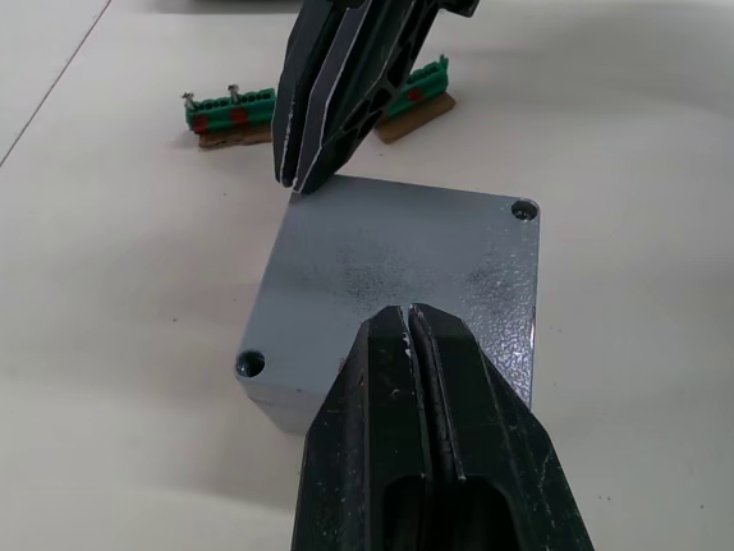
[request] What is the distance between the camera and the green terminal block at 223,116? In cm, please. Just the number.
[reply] 24
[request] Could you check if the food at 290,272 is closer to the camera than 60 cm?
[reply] not in frame
